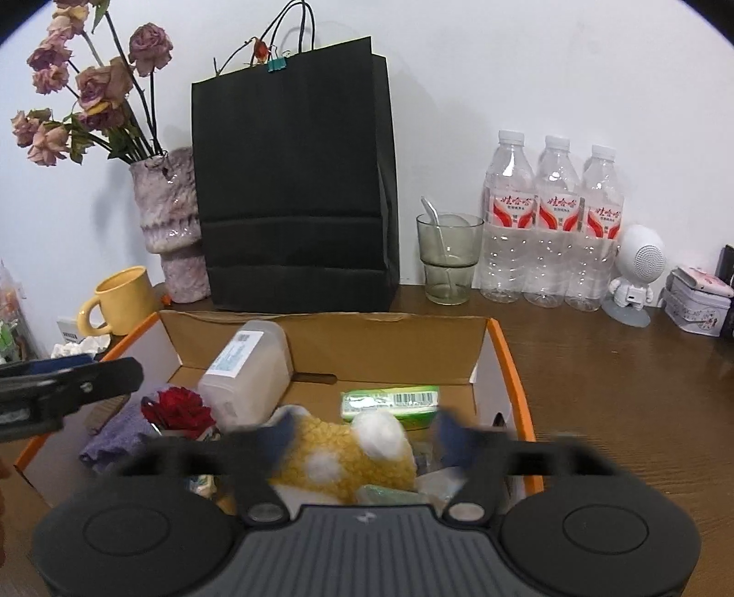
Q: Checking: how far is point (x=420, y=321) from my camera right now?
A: 26.9 cm from the camera.
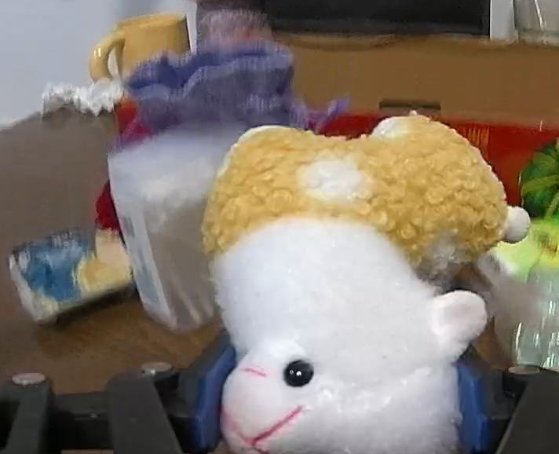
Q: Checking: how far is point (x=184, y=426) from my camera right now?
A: 9.4 cm from the camera.
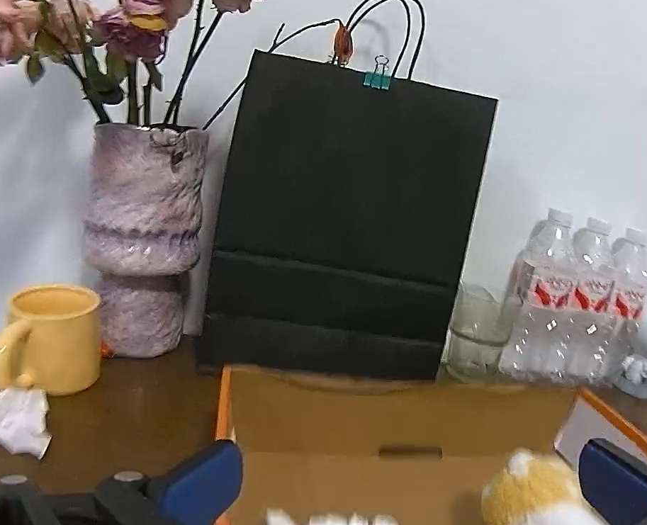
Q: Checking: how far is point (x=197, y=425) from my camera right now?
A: 43.3 cm from the camera.
